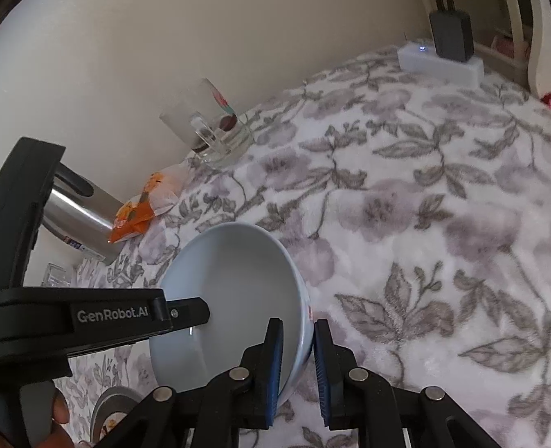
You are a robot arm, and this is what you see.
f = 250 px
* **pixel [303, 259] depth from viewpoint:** 19.9 centimetres.
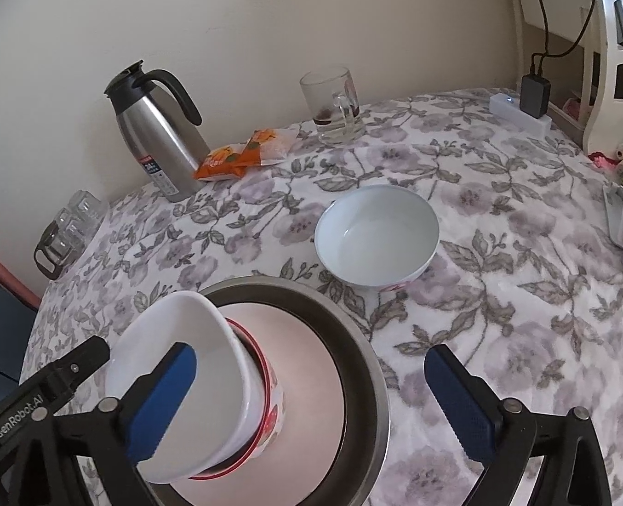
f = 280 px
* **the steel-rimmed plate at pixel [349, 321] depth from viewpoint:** 19.5 centimetres.
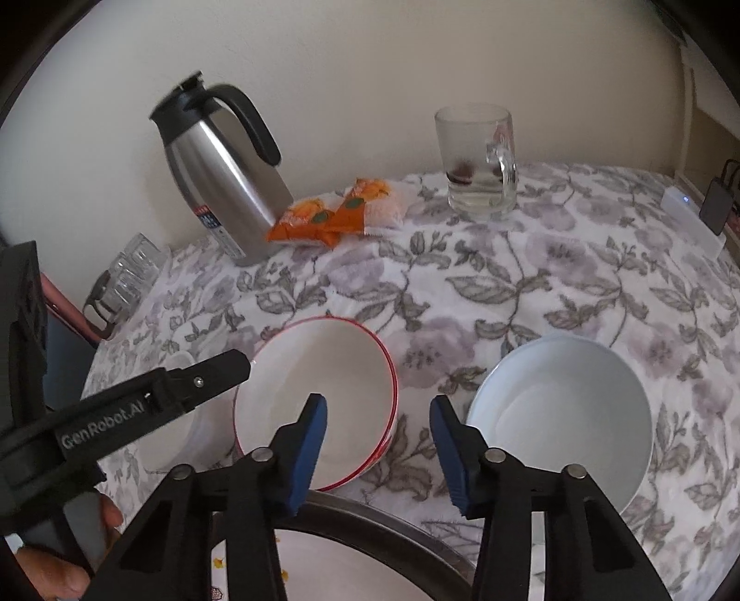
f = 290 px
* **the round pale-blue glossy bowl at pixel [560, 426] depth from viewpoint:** 14.0 centimetres.
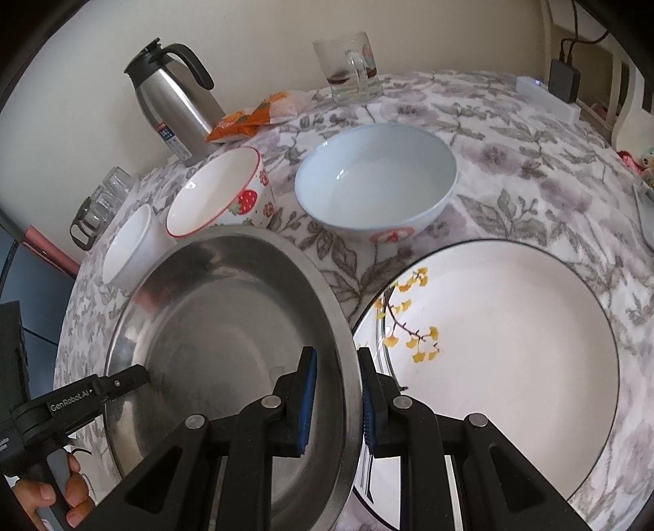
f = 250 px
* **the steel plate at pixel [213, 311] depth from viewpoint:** 17.1 centimetres.
